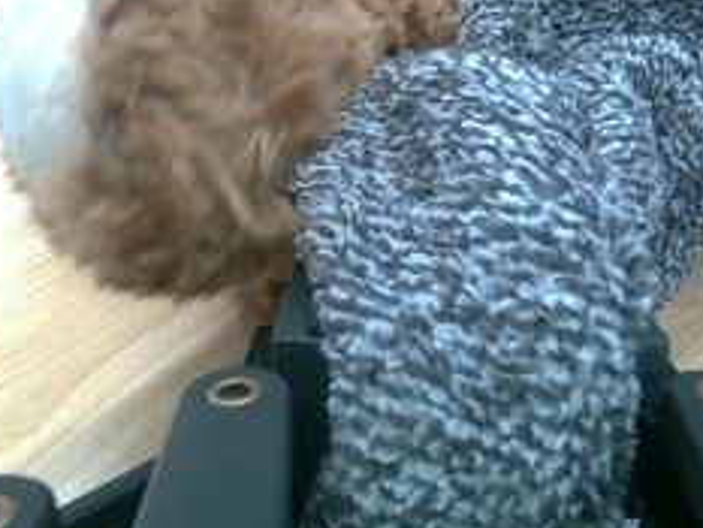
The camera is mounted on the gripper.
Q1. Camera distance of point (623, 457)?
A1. Point (623, 457) has a depth from the camera of 7.3 centimetres.

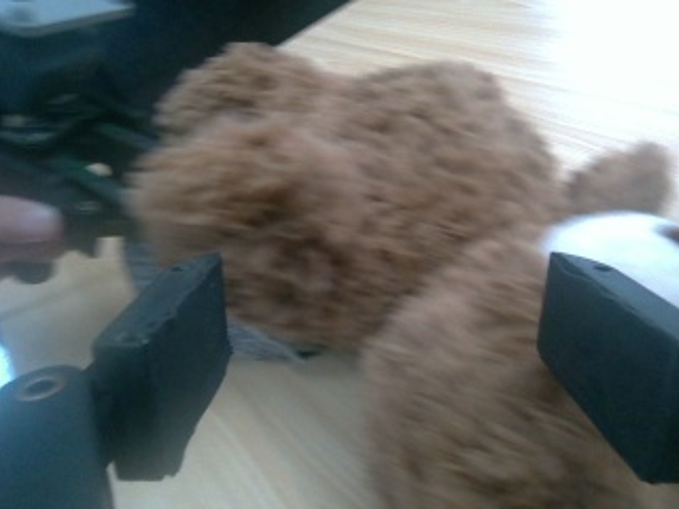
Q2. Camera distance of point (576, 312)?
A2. Point (576, 312) has a depth from the camera of 8.5 centimetres.

